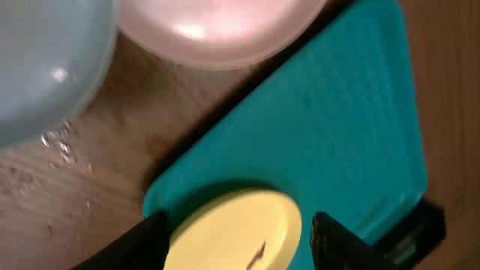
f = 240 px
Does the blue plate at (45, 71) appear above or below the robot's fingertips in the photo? above
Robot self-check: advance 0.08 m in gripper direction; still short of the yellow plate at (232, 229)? yes
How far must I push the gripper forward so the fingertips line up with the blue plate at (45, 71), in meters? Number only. 0.075
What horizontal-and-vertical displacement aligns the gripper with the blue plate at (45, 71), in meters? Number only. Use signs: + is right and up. -0.116, 0.043
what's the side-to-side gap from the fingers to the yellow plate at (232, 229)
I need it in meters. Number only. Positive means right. -0.008
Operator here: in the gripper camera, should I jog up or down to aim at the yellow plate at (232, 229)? down
